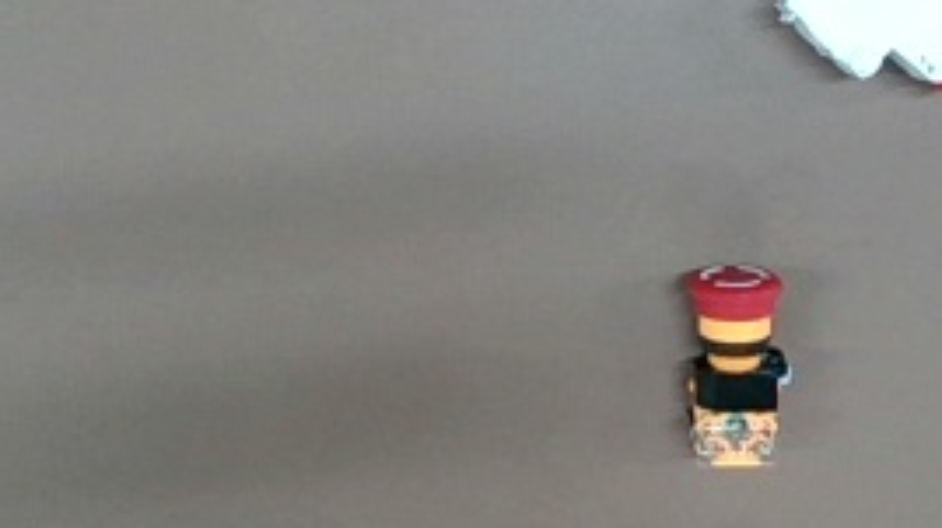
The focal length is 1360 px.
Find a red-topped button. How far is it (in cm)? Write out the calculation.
Position in the image: (723, 291)
Opposite edges: (691, 293), (779, 293)
Apparent size = 779 - 691 = 88 px
Actual size: about 3.4 cm
Distance = focal length * actual size / apparent size = 1360 * 3.4 / 88 = 52.5 cm
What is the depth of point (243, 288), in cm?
56.8
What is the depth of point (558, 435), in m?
0.573
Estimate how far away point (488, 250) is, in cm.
56.5
